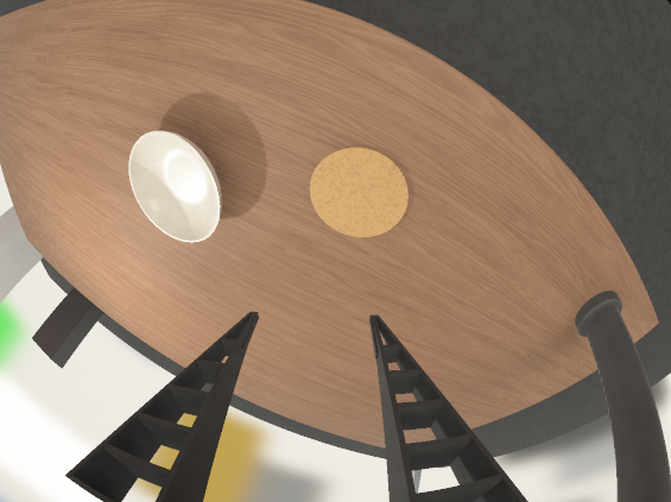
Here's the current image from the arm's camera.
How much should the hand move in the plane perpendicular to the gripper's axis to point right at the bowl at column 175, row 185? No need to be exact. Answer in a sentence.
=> That's 20 cm to the left and 4 cm up.
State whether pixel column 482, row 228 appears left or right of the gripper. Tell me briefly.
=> Confirmed: right.
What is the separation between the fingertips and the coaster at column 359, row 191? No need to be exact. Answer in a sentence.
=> I estimate 16 cm.
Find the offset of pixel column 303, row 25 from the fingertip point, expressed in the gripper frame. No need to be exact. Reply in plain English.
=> 2 cm to the left, 20 cm up and 13 cm forward to reach pixel column 303, row 25.
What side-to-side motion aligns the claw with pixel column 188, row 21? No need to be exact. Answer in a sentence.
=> It's 14 cm to the left.
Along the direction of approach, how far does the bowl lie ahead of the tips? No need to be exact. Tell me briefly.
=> 21 cm ahead.
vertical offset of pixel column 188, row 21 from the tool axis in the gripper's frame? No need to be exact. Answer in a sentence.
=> Moving 24 cm up aligns it.
